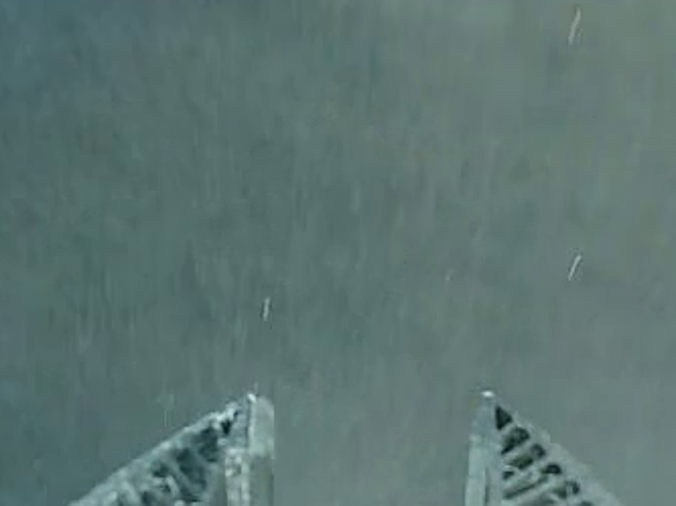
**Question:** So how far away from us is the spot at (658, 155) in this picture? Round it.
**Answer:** around 26 cm

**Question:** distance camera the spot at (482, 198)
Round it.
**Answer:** around 25 cm

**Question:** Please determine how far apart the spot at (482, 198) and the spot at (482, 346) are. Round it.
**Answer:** around 4 cm

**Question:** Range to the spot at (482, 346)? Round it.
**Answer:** around 26 cm

